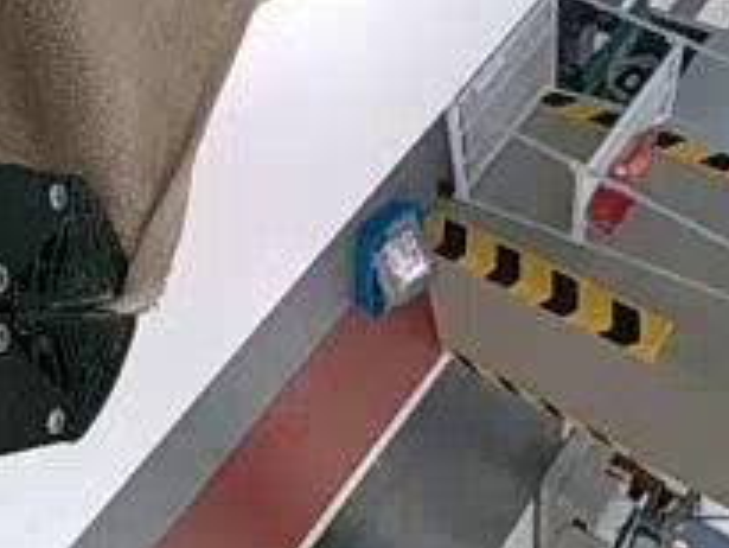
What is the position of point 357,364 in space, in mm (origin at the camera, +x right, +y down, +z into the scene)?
(-22, 296, 2511)

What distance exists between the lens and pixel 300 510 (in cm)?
266.0

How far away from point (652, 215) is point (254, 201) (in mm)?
2061

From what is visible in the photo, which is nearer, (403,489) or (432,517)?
(403,489)

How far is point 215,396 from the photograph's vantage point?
74.99 inches

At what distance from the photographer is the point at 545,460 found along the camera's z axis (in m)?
6.370

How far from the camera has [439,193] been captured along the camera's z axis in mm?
2387

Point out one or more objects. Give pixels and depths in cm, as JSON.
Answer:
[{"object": "towel", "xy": [8, 23], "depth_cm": 24.3}]

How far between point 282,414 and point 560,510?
5.719 m

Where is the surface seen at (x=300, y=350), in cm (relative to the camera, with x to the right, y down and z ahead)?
(-17.6, 21.3, 214.5)

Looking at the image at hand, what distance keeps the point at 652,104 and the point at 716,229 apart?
40.0cm

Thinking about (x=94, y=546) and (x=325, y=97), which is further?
(x=94, y=546)

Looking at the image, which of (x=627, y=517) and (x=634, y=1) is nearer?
(x=634, y=1)

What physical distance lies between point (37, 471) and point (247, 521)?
2.148 meters

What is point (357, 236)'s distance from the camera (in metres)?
2.111

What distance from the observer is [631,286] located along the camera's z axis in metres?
2.103

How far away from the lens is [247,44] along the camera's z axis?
33.2 cm

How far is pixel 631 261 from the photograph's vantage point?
2.056m
